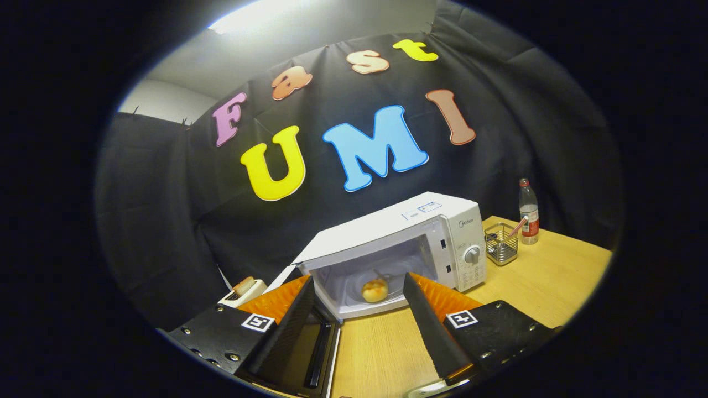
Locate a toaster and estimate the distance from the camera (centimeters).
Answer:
(243,291), 38.4 centimeters

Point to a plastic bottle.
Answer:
(529, 211)

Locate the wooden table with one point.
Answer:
(553, 287)

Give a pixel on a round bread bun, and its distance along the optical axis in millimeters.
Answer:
[375, 289], 378 millimeters

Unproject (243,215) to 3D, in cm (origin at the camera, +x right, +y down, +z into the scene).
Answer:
(-51.7, 4.9, 69.6)

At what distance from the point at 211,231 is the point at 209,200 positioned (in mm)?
184

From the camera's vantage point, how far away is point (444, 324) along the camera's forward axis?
0.066m

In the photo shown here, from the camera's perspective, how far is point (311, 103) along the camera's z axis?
64.9 cm

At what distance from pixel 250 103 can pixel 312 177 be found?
0.629 meters

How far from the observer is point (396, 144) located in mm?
634

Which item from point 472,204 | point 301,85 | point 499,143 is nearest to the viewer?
point 472,204

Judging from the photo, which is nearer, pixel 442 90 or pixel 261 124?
pixel 442 90

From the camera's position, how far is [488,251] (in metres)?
0.418

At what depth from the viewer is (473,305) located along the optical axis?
0.077 metres

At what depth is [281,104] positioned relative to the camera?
0.666 metres

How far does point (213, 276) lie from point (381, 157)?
1029mm

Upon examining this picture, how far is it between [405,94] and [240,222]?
956mm

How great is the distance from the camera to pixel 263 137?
687mm

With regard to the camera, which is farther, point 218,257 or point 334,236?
point 218,257

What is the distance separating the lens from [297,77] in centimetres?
63.8

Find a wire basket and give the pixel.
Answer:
[501, 244]

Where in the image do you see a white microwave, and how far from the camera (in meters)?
[420,232], 0.323 meters

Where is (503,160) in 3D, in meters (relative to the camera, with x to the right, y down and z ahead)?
(0.617, -0.225, 0.568)
